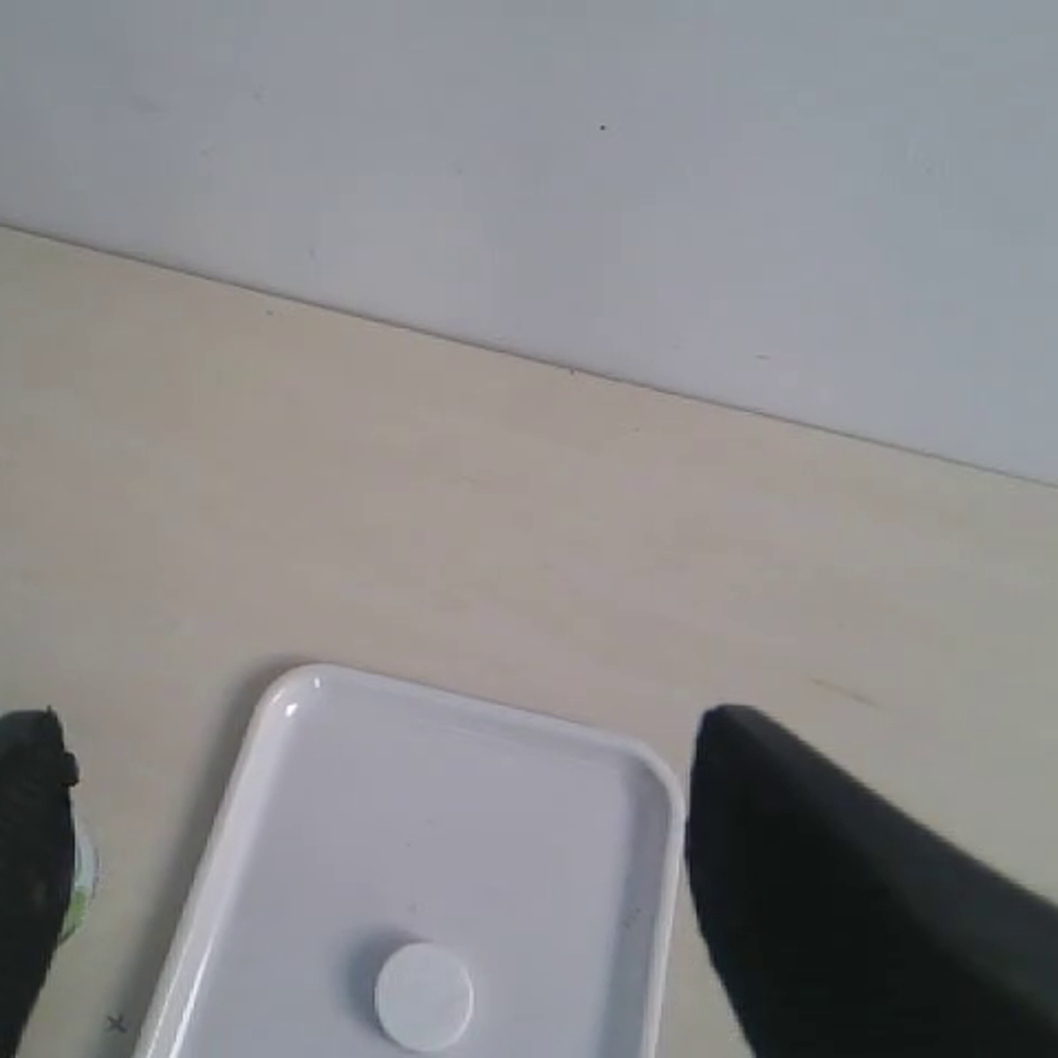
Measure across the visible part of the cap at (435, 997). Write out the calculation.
Real size ~ 3.9 cm
Edge pixels: (375, 997), (472, 997)
Size in pixels = 472 - 375 = 97 px
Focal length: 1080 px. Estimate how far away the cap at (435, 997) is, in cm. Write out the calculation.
Depth = focal length * real size / size in pixels = 1080 * 3.9 / 97 = 43.4 cm
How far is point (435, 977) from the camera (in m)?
0.44
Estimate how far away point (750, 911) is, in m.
0.10
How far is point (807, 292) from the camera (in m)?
0.50
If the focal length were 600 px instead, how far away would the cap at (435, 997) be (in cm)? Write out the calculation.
Depth = focal length * real size / size in pixels = 600 * 3.9 / 97 = 24.1 cm
